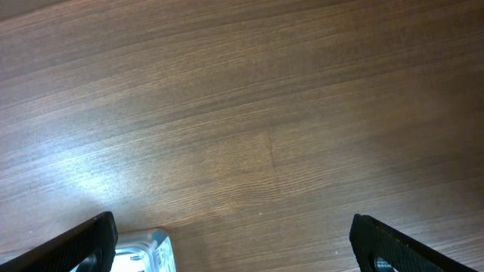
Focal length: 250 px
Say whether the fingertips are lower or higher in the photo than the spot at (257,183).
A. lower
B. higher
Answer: A.
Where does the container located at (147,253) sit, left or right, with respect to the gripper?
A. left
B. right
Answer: A.
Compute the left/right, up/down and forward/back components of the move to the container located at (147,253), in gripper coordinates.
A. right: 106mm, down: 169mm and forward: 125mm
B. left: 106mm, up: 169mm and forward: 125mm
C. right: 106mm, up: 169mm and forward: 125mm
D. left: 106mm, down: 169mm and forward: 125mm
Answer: D.
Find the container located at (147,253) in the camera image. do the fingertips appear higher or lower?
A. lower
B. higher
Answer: B.
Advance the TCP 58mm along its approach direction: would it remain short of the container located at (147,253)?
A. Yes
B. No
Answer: A.
